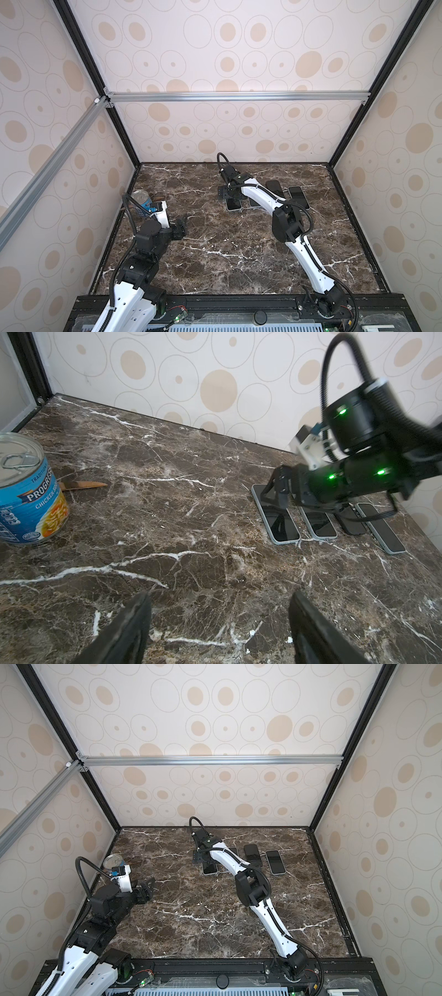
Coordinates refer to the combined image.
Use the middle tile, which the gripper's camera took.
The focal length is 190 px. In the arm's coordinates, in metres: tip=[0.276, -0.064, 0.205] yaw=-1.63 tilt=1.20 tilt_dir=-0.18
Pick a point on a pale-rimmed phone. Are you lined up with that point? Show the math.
Pale-rimmed phone: at (276, 518)
Spot straight below the gripper: (171, 647)
Offset right in the image ≈ 0.197 m
Offset up in the image ≈ 0.219 m
Image right, in the arm's axes = (cos(yaw), sin(yaw)) = (cos(-1.63), sin(-1.63)) = (-0.059, -0.998)
Image up, in the arm's axes = (-sin(yaw), cos(yaw)) = (0.998, -0.059)
Move = offset right * image right + offset up * image up = 0.197 * (-0.059, -0.998) + 0.219 * (0.998, -0.059) = (0.207, -0.210) m
New position = tip + move = (0.276, -0.064) + (0.207, -0.210) = (0.483, -0.274) m
Length of the move = sqrt(0.207^2 + (-0.210)^2) = 0.295 m
Lined up (within 0.02 m)? 0.295 >= 0.02, so no
